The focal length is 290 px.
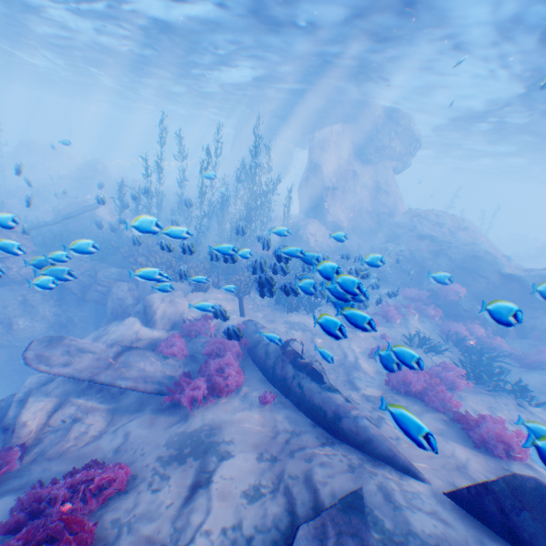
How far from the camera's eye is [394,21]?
12.0m

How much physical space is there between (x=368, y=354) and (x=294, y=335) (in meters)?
2.94

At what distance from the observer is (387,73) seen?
1708 cm

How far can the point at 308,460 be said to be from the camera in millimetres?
5388

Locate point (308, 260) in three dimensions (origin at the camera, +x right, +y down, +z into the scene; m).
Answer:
(0.95, -0.33, 7.80)

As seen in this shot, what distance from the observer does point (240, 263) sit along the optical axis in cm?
1651

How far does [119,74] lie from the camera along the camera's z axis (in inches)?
1134

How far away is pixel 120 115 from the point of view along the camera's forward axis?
6146 cm

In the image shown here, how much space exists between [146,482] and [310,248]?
1796cm

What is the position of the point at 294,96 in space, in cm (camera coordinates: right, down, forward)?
(187, -1513, 2509)

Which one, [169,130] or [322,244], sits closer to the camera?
[322,244]

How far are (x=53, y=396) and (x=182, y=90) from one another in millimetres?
31931

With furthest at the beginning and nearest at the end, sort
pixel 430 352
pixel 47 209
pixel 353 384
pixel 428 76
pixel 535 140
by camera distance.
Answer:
pixel 535 140, pixel 47 209, pixel 428 76, pixel 430 352, pixel 353 384

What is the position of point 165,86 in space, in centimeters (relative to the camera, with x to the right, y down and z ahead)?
(-1091, -1901, 3014)

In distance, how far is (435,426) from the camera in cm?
727

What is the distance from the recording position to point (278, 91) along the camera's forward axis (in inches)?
970

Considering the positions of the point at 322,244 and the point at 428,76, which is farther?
the point at 322,244

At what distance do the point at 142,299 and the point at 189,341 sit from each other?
181 inches

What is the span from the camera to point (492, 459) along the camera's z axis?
239 inches

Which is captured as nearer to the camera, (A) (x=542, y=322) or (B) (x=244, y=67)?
(A) (x=542, y=322)

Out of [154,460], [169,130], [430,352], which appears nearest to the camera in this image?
[154,460]

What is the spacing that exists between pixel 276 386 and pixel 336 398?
6.88 ft

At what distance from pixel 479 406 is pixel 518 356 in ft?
18.6
